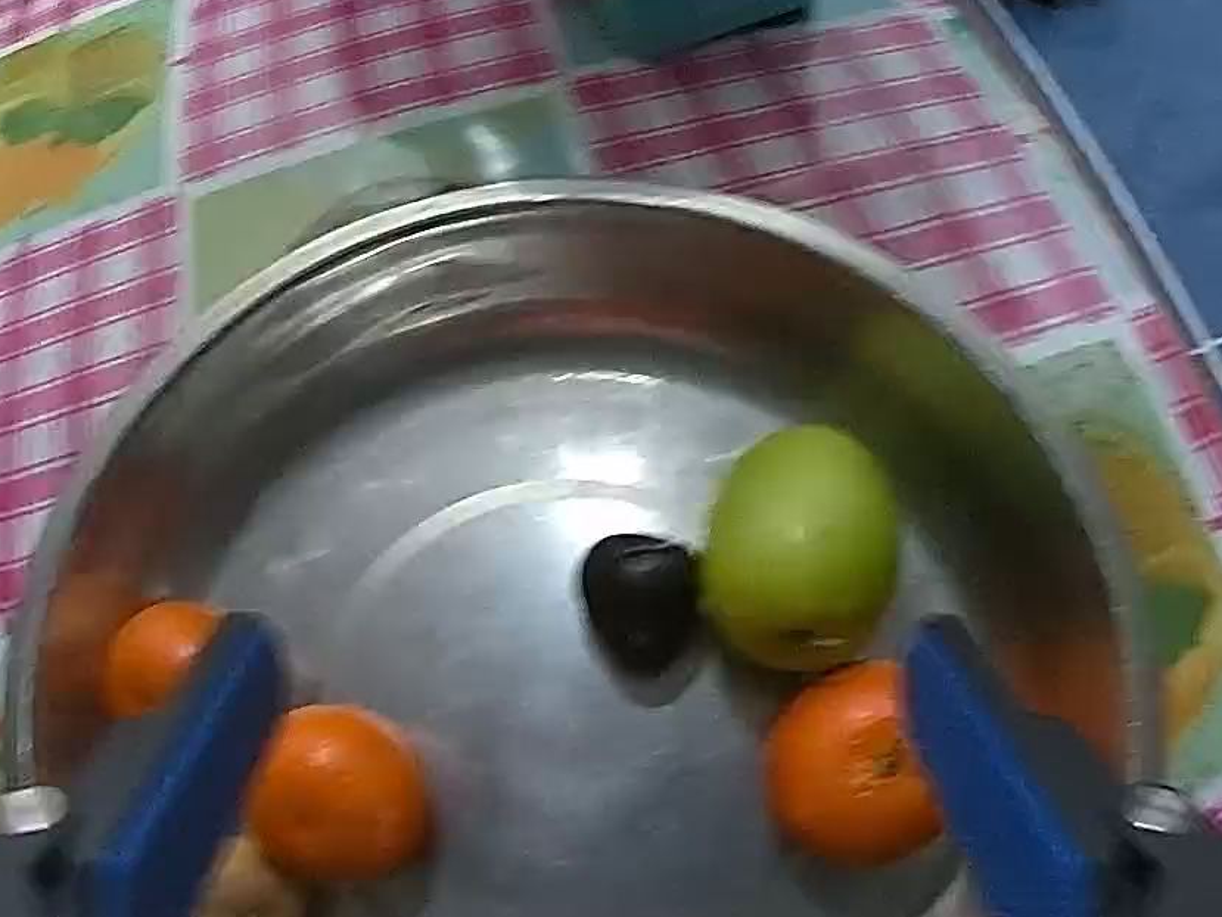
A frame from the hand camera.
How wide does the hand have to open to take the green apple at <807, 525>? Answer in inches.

roughly 1.4 in

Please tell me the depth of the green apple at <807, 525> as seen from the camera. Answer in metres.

roughly 0.154 m

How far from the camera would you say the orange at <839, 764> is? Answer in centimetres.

roughly 14.0 cm

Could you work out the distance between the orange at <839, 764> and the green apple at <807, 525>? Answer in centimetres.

roughly 4.2 cm

